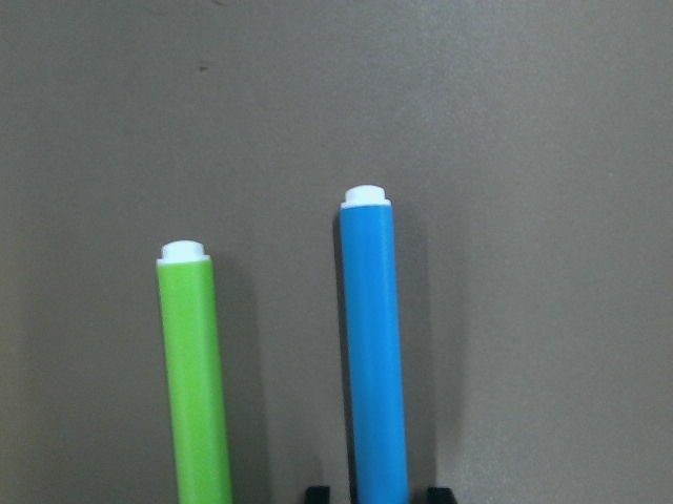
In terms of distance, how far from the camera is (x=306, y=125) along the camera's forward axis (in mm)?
157

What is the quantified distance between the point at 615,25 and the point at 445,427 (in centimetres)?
14.6

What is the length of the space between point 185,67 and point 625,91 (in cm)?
14.5

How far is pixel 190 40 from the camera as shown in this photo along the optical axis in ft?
0.510

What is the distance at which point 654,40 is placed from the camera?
162mm

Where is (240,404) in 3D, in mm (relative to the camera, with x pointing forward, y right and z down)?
(157, -31, 50)

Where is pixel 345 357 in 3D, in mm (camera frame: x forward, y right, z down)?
(158, 3, 35)

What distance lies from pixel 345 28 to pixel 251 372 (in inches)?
4.56

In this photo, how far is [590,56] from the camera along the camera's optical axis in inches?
6.34

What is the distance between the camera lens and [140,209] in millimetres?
155

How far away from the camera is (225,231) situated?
15.6cm

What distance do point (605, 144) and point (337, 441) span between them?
13.3 cm

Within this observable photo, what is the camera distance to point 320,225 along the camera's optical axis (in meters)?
0.158

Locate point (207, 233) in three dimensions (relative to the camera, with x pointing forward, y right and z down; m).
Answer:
(0.156, -0.042, -0.005)

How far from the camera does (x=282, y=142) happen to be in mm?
157

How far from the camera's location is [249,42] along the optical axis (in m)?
0.156

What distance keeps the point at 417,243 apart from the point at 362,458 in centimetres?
6.9

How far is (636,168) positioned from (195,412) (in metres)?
0.162
